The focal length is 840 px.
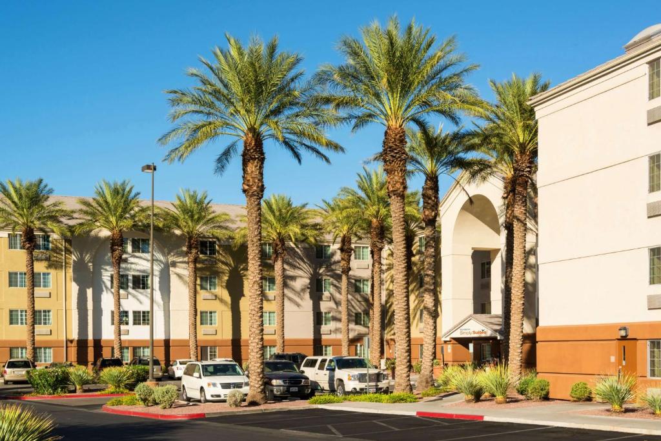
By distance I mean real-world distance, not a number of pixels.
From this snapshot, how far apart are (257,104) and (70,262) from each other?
37288 mm

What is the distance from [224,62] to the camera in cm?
3222

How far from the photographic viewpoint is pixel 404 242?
32.6 metres

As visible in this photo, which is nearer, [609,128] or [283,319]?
[609,128]

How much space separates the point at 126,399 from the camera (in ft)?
108

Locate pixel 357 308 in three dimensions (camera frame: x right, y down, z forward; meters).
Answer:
(2.32, 7.66, 72.94)

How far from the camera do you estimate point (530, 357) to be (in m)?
43.9

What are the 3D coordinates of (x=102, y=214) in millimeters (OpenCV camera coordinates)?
(-16843, -476, 62125)

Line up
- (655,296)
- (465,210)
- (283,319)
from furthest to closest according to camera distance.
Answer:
(283,319)
(465,210)
(655,296)

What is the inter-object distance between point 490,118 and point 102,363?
30.1 metres

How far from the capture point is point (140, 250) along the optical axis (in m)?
67.8

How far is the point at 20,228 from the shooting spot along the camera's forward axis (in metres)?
60.7

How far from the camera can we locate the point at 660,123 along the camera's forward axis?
27000 millimetres

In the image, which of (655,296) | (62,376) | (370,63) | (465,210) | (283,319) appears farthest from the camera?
(283,319)

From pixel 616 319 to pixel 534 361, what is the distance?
616 inches

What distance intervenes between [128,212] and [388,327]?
75.6 feet

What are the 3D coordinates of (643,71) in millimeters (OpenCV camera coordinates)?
(10310, -4905, 27688)

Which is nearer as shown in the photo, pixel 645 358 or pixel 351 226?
pixel 645 358

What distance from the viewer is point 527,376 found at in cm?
3303

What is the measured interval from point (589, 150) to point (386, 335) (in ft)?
136

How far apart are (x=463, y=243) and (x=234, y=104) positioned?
23940mm

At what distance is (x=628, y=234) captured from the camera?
28.2 m

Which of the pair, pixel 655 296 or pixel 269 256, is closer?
pixel 655 296
